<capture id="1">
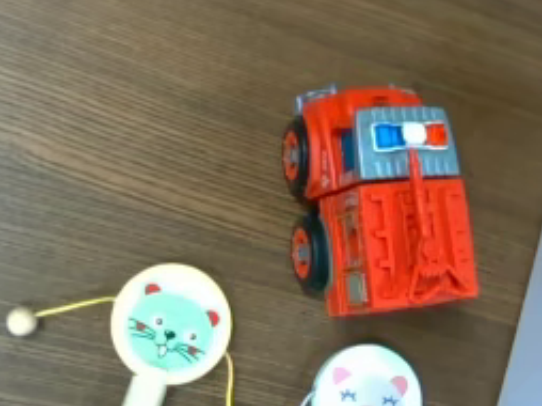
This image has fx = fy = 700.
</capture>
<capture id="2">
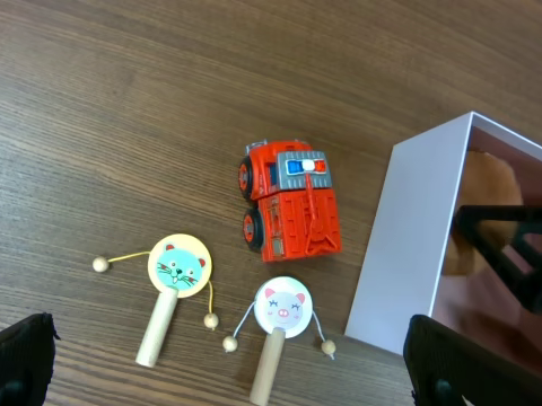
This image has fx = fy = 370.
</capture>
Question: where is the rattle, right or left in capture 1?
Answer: right

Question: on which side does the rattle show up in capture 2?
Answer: left

